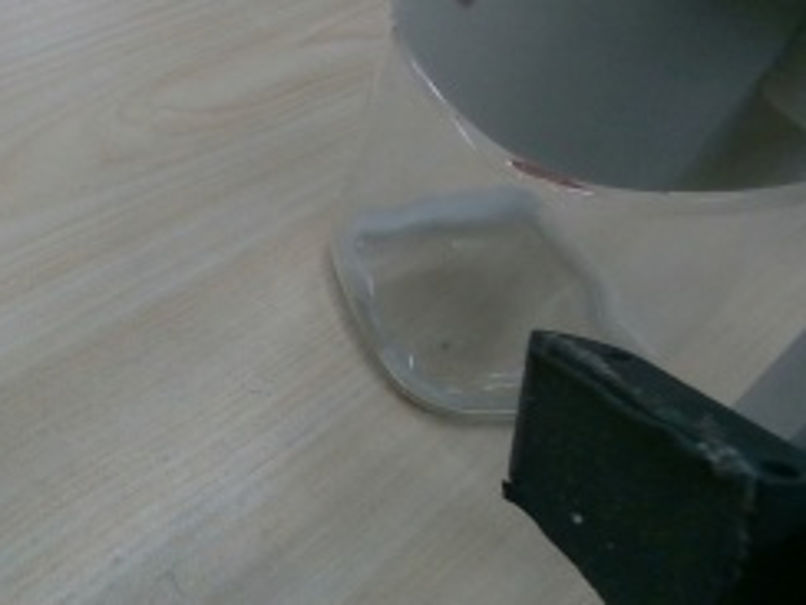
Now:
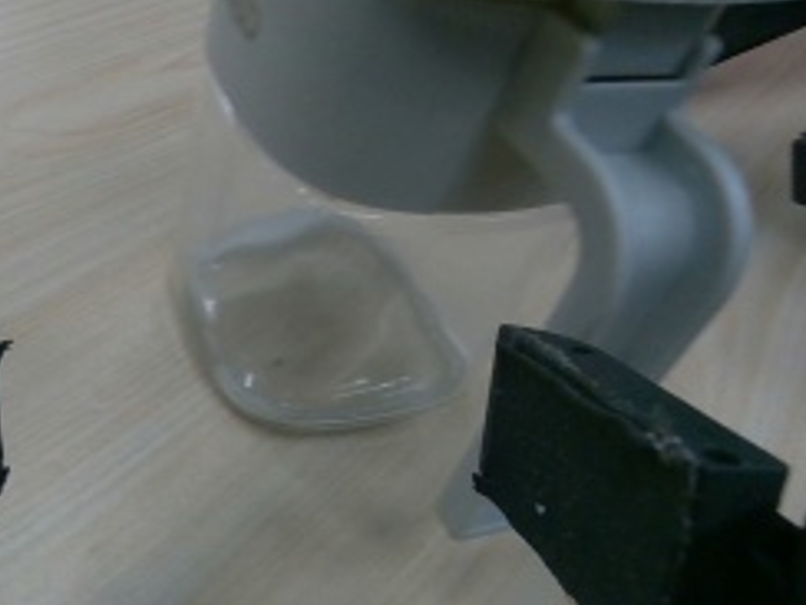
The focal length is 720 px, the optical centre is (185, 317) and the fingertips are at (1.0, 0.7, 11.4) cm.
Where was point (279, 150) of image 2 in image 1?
[487, 122]
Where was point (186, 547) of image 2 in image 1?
[360, 534]
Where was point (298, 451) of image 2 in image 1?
[470, 440]
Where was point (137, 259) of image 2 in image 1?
[291, 238]
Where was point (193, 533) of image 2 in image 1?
[365, 520]
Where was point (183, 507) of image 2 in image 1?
[354, 493]
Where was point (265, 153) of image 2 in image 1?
[470, 126]
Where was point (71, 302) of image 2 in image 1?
[227, 281]
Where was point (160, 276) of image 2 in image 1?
[316, 255]
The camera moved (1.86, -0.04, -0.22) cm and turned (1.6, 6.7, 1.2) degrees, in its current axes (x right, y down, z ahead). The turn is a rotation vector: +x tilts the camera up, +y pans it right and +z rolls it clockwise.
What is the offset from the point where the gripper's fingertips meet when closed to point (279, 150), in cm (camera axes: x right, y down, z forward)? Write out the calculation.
Same point in image 1: (487, 122)
Lens distortion: small
Corrected for the turn = (487, 122) rotated by (-1.6, -6.7, -1.2) degrees = (387, 146)
Shift in x = 387 − 279 = 108 px
Pixels from centre = 387 − 185 = 202 px
Depth = (focal length × move right − pixels from centre × move ahead) / shift = (720 × 1.86 − 202 × (-0.22)) / 108 = (1339.2 − (-44.44)) / 108 = 1383.64 / 108 = 12.8 cm
Right of the camera = (x − centre x) × depth / focal length = (279 − 185) × 12.8 / 720 = 1.7 cm
Down from the camera = (y − centre y) × depth / focal length = (150 − 317) × 12.8 / 720 = -3.0 cm
Offset = (right, down, depth) − fingertips = (1.7, -3.0, 12.8) − (1.0, 0.7, 11.4) = (0.7, -3.7, 1.4) cm
Between the fingers? no
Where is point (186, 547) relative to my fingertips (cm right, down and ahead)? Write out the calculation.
Same point in image 1: (360, 534)
Lens distortion: small
Corrected for the turn = (360, 534) rotated by (-1.6, -6.7, -1.2) degrees = (279, 548)
Shift in x = 279 − 186 = 93 px
Pixels from centre = 279 − 185 = 94 px
Depth = (focal length × move right − pixels from centre × move ahead) / shift = (720 × 1.86 − 94 × (-0.22)) / 93 = (1339.2 − (-20.68)) / 93 = 1359.88 / 93 = 14.6 cm
Right of the camera = (x − centre x) × depth / focal length = (186 − 185) × 14.6 / 720 = 0.0 cm
Down from the camera = (y − centre y) × depth / focal length = (547 − 317) × 14.6 / 720 = 4.7 cm
Offset = (right, down, depth) − fingertips = (0.0, 4.7, 14.6) − (1.0, 0.7, 11.4) = (-1.0, 4.0, 3.2) cm
Between the fingers? no
